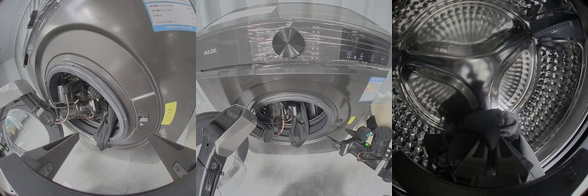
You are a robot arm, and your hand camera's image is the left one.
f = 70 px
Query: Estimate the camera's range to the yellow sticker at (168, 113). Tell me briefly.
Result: Approximately 8.3 centimetres.
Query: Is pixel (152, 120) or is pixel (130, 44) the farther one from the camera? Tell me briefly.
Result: Probably pixel (152, 120).
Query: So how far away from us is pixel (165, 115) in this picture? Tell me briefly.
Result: That's 8.8 centimetres.
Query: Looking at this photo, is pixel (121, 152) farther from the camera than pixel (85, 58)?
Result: Yes
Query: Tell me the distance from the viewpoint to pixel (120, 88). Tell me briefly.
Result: Maybe 11.7 centimetres.
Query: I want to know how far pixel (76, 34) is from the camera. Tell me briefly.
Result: I'd estimate 9.2 centimetres.
